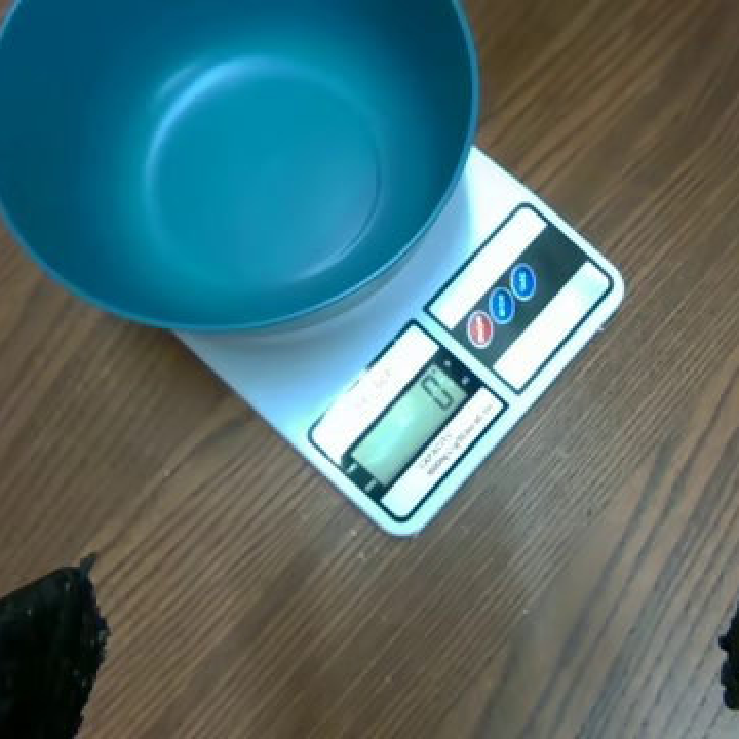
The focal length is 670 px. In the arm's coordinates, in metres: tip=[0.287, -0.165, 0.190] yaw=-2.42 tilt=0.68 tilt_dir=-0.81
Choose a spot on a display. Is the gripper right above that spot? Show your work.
Display: at (432, 399)
Where the gripper would land: (439, 551)
Offset right in the picture ≈ -0.003 m
Offset up in the picture ≈ 0.063 m
Picture right, in the arm's axes = (cos(yaw), sin(yaw)) = (cos(-2.42), sin(-2.42)) = (-0.751, -0.661)
Picture up, in the arm's axes = (-sin(yaw), cos(yaw)) = (0.661, -0.751)
Move = offset right × picture right + offset up × picture up = -0.003 × (-0.751, -0.661) + 0.063 × (0.661, -0.751) = (0.044, -0.045) m
New position = tip + move = (0.287, -0.165) + (0.044, -0.045) = (0.331, -0.210) m
Length of the move = √(0.044² + (-0.045)²) = 0.063 m
Lined up (within 0.02 m)? 0.063 ≥ 0.02, so no
